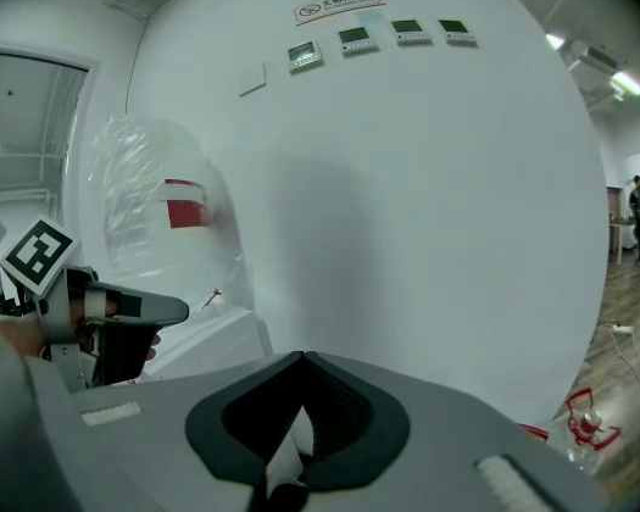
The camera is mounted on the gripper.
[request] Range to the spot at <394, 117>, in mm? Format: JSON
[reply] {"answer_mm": 311}
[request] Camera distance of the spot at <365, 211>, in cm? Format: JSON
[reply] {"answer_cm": 35.7}
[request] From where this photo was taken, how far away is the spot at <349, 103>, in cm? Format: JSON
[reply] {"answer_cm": 33.0}
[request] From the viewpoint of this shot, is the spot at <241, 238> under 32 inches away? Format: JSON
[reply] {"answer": true}
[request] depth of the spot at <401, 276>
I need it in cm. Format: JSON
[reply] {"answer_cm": 35.4}
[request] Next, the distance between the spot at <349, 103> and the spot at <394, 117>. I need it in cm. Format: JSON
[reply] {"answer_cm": 9.9}
